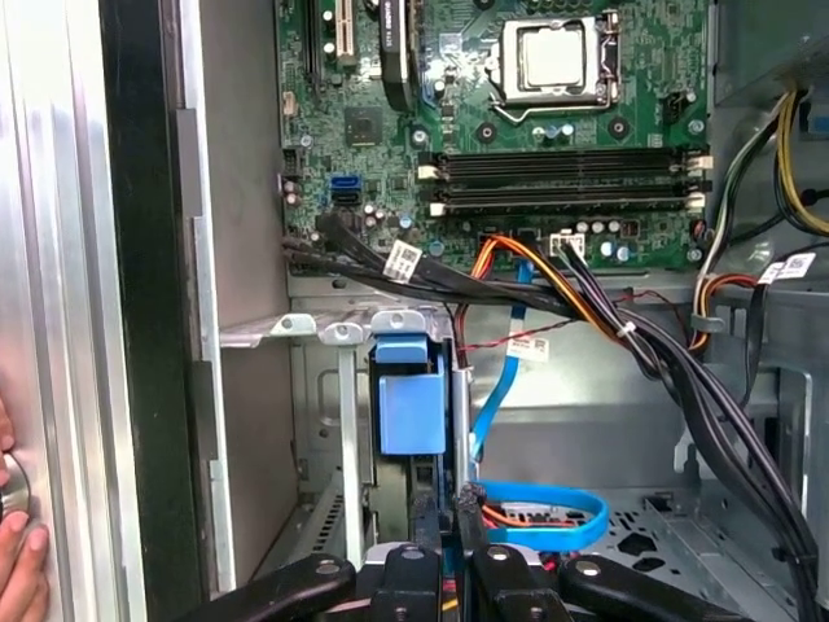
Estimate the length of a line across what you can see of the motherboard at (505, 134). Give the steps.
Actual size ≈ 24.1 cm
Endpoints: (283, 134), (705, 134)
Size in the image = 705 - 283 = 422 px
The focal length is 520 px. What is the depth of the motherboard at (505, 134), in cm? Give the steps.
Depth = focal length × actual size / size in the image = 520 × 24.1 / 422 = 29.7 cm
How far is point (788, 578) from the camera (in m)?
0.237
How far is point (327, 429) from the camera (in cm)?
32.7
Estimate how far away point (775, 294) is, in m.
0.227
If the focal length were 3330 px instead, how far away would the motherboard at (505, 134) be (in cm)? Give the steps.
Depth = focal length × actual size / size in the image = 3330 × 24.1 / 422 = 190.2 cm
